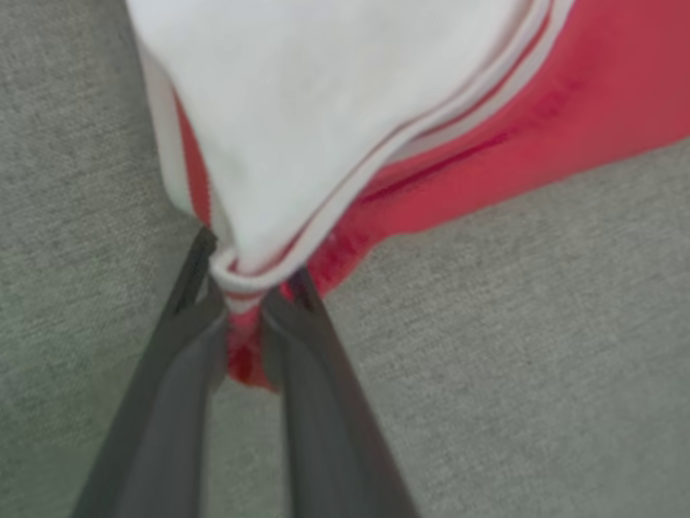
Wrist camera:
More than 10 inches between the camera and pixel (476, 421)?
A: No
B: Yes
A
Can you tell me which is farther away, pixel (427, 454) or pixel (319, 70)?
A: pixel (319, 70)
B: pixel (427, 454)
B
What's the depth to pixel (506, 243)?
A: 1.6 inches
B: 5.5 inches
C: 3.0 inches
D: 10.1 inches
B
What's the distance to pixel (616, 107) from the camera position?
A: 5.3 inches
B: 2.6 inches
A
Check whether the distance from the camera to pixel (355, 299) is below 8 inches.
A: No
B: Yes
B
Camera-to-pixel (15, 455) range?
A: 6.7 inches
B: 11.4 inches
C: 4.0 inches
C
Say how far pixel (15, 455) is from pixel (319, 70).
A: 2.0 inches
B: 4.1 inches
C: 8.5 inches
B
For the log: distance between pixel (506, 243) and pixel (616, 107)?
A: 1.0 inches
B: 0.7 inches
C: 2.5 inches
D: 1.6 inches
D
